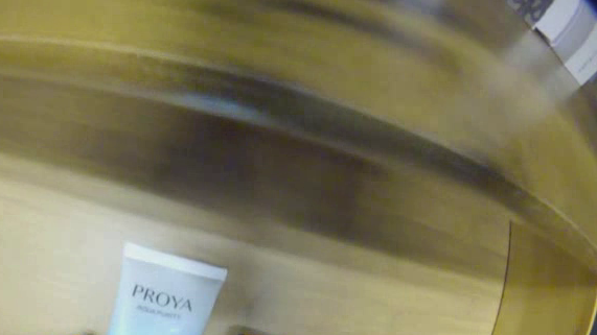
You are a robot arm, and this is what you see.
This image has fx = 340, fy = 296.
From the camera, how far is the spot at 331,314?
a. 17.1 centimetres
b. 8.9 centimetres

a. 17.1 centimetres

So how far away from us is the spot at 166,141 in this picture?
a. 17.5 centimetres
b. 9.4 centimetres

a. 17.5 centimetres

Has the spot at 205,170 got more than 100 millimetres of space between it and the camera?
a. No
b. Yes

b. Yes

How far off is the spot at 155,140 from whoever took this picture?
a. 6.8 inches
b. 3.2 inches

a. 6.8 inches

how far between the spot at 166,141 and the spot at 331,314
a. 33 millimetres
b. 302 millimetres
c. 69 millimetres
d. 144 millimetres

d. 144 millimetres

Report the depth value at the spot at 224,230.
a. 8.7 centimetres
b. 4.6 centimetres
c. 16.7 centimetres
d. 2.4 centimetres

c. 16.7 centimetres

